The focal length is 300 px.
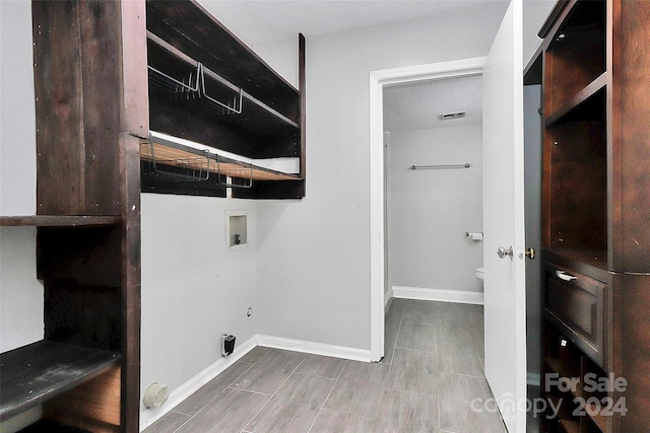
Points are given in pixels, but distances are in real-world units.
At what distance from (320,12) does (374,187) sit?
49.2 inches

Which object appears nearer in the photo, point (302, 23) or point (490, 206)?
point (490, 206)

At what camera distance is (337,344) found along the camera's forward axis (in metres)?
2.32

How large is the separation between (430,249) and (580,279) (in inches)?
118

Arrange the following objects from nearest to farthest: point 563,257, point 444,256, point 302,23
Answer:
point 563,257 < point 302,23 < point 444,256

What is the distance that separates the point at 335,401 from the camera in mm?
1759

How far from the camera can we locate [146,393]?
1.53m

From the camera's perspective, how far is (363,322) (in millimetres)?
2256

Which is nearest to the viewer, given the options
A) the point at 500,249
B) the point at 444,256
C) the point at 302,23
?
the point at 500,249

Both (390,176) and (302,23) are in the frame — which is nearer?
(302,23)

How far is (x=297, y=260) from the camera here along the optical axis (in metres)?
2.43

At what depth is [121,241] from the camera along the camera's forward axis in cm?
69

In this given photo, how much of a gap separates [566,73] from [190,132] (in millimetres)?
1937

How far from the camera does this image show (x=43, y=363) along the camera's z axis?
2.23ft

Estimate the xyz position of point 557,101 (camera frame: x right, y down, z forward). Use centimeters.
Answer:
(104, -51, 134)

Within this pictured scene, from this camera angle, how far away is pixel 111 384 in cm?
70

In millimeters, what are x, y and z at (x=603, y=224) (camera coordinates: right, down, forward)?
(1223, 36, 1308)

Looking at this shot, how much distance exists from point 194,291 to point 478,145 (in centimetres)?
364

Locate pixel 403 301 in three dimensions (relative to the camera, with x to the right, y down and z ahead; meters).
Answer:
(1.01, 1.10, 3.83)

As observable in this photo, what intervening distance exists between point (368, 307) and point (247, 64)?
1.86 m

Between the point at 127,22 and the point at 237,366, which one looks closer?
the point at 127,22

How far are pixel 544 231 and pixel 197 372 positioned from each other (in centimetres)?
210

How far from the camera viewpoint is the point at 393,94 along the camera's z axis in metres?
2.93
